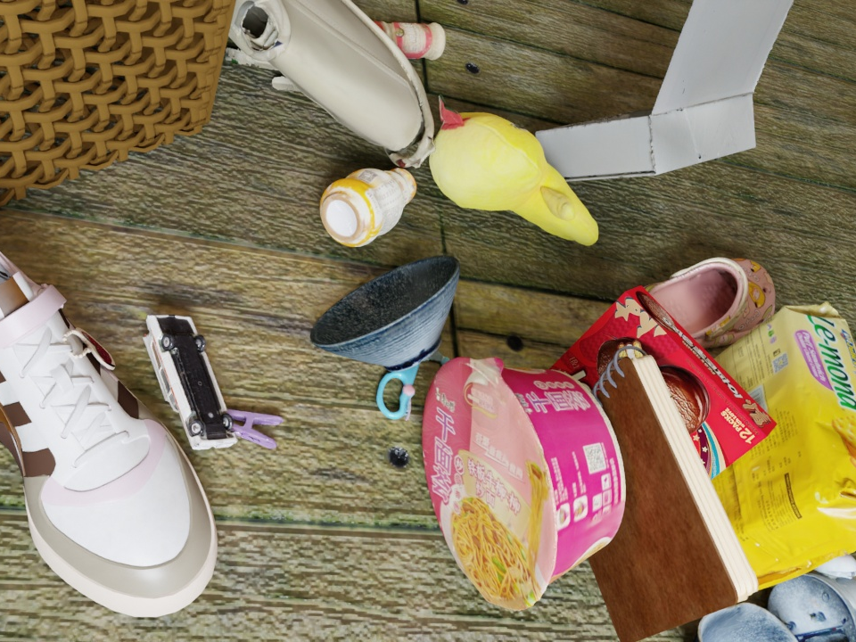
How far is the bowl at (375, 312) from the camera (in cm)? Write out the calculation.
Edge pixels: (310, 339), (458, 264)
True size ≈ 13.8 cm
Apparent size = sqrt((458 - 310)^2 + (339 - 264)^2) = 166 px
Focal length ≈ 820 px
Depth = focal length * true size / apparent size = 820 * 13.8 / 166 = 68.2 cm
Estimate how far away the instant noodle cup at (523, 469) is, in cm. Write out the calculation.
Edge pixels: (520, 368), (520, 611)
True size ≈ 17.5 cm
Apparent size = 611 - 368 = 243 px
Depth = focal length * true size / apparent size = 820 * 17.5 / 243 = 59.1 cm
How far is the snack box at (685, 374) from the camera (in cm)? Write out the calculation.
Edge pixels: (592, 325), (734, 461)
True size ≈ 16.5 cm
Apparent size = sqrt((734 - 592)^2 + (461 - 325)^2) = 197 px
Depth = focal length * true size / apparent size = 820 * 16.5 / 197 = 68.7 cm
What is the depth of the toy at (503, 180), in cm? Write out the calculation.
Edge pixels: (429, 168), (596, 222)
True size ≈ 17.4 cm
Apparent size = sqrt((596 - 429)^2 + (222 - 168)^2) = 176 px
Depth = focal length * true size / apparent size = 820 * 17.4 / 176 = 81.1 cm
